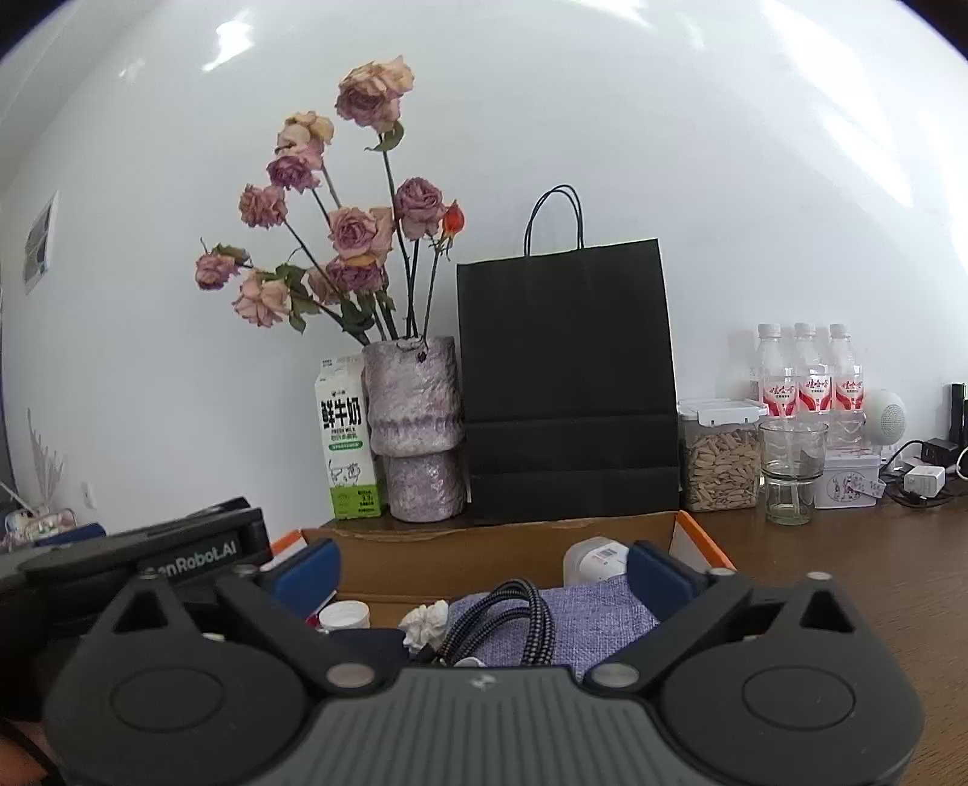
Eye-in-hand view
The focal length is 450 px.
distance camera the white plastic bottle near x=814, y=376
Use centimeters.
About 48.2 centimeters.
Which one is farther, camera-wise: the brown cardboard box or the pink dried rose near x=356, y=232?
The pink dried rose.
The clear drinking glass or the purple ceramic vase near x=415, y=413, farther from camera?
The purple ceramic vase.
